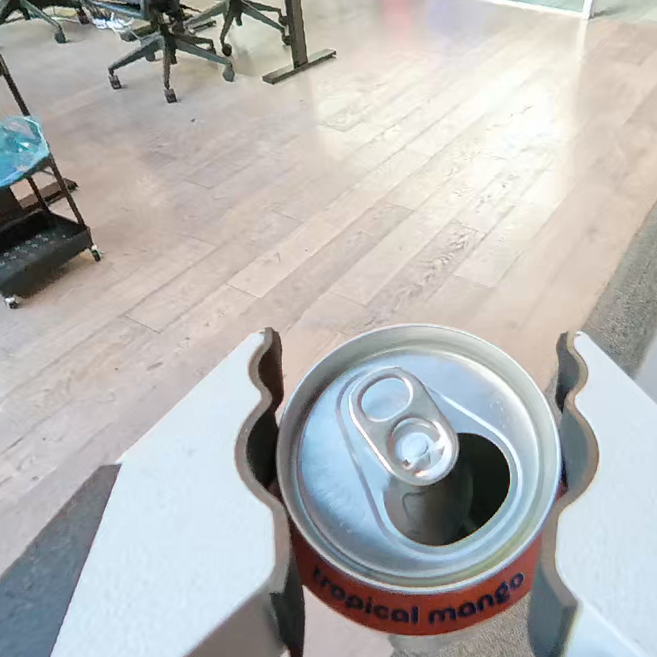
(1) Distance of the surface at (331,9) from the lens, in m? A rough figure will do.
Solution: 4.43 m
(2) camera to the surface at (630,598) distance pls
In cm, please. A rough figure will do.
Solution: 6 cm
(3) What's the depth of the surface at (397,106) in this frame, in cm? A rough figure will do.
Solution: 314 cm
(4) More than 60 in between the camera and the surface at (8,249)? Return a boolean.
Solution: True
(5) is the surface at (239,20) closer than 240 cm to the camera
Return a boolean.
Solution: False
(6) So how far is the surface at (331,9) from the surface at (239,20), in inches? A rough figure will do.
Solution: 29 in
